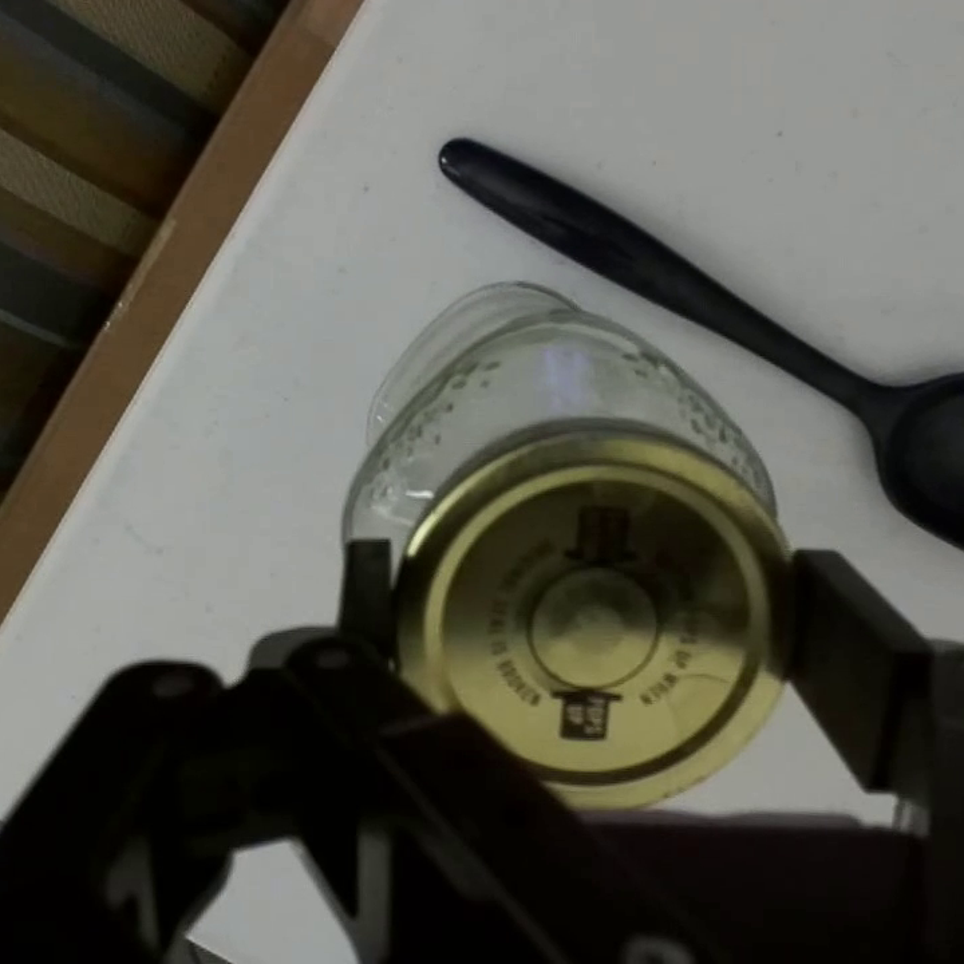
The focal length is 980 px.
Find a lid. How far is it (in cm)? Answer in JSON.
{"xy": [596, 560], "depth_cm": 15.3}
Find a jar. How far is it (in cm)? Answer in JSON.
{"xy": [560, 490], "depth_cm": 15.0}
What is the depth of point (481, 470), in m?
0.150
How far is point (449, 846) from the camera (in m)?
0.084
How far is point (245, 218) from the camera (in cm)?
31.6
